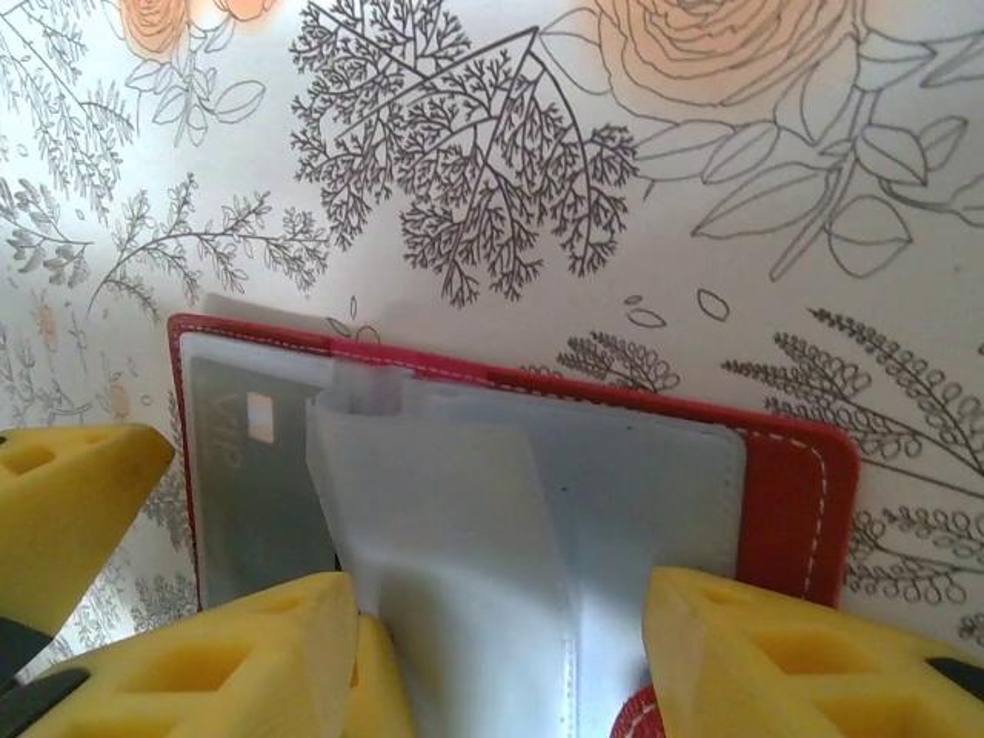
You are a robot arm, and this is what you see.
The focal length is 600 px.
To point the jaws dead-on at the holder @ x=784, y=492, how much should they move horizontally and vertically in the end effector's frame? 3.9 cm right, 2.1 cm up
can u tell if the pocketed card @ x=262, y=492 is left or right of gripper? left
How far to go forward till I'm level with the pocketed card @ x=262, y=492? about 4.8 cm
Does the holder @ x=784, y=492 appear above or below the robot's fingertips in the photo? above
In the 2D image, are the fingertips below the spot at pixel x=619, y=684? no
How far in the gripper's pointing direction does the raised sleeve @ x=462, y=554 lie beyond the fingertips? about 1.8 cm
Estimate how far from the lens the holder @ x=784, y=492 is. about 8.2 cm
